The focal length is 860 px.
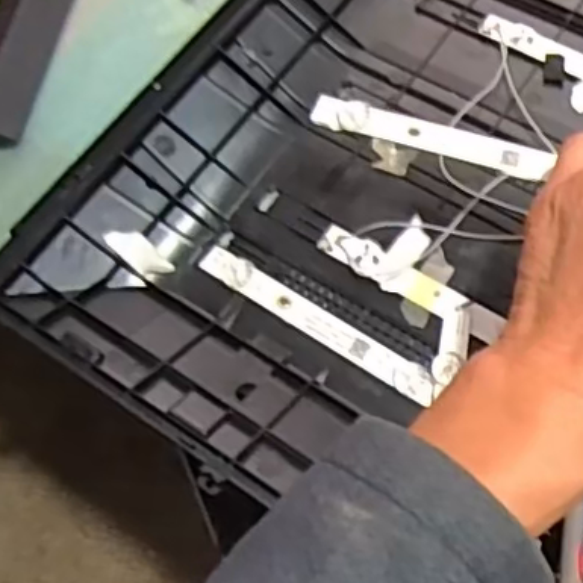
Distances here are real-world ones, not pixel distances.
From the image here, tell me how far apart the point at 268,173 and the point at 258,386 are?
0.401 ft

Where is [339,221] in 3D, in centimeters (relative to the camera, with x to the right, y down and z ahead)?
(2.6, -3.7, 45.0)

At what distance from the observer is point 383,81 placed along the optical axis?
480 mm

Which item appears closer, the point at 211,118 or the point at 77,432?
the point at 211,118

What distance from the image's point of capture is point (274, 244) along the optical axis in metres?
0.45

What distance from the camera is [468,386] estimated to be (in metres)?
0.29

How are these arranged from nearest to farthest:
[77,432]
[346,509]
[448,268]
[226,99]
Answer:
[346,509], [448,268], [226,99], [77,432]

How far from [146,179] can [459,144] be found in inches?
6.58

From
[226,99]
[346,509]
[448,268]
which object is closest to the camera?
[346,509]

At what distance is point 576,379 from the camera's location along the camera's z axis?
0.27m

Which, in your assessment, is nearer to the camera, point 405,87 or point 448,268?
point 448,268

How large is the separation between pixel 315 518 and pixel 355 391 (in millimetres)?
138

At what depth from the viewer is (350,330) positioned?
426 mm

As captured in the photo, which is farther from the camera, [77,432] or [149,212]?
[77,432]

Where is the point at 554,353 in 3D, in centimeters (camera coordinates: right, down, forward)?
(8.6, 2.0, 27.7)

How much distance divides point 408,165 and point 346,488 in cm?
21.9

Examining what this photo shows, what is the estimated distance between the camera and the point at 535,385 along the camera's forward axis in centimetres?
27.5

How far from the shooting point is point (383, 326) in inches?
16.65

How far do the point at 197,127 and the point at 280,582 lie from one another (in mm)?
267

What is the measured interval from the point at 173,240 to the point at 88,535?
0.34m

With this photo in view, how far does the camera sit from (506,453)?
10.47 inches

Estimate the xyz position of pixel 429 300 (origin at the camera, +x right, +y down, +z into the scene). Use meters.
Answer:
(0.068, 0.004, 0.422)

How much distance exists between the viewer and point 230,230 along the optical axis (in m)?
0.46
